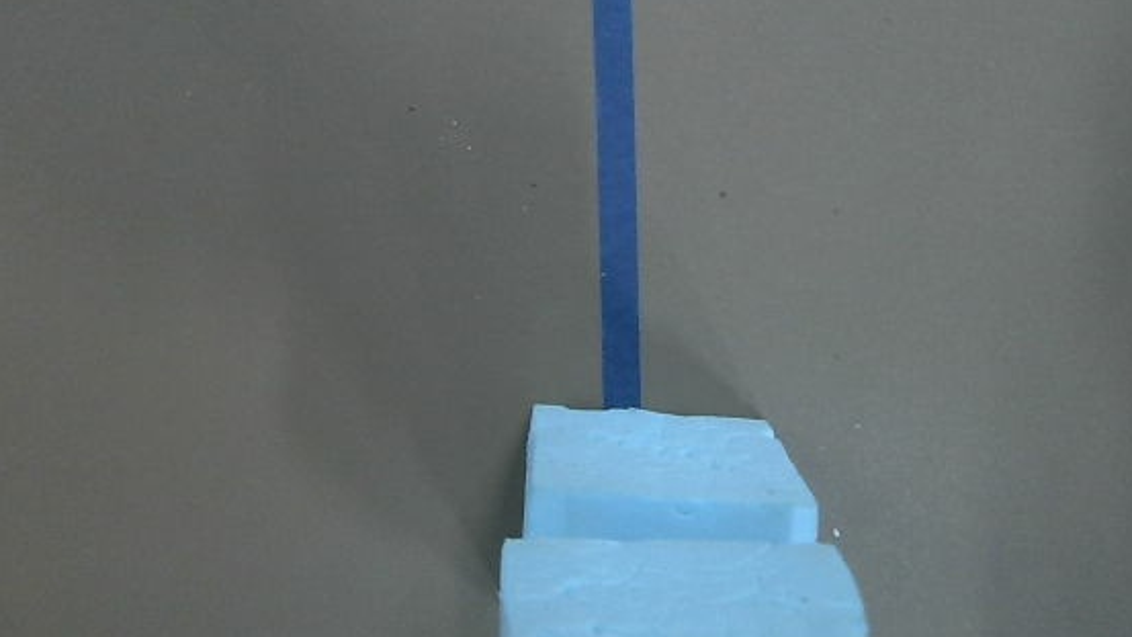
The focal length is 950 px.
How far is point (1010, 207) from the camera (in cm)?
25.4
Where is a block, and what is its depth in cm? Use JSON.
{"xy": [611, 472], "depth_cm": 21.2}
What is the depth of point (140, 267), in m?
0.24
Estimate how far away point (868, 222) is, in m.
0.25
